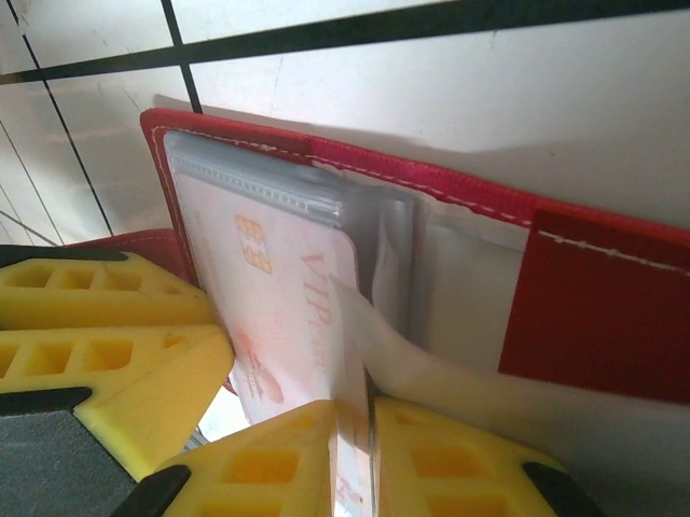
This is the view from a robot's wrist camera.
Horizontally, the red cover near <599, 318> is offset from the gripper to the right.
Aiming the end effector at the red cover near <599, 318> requires, in the camera image, a move up.
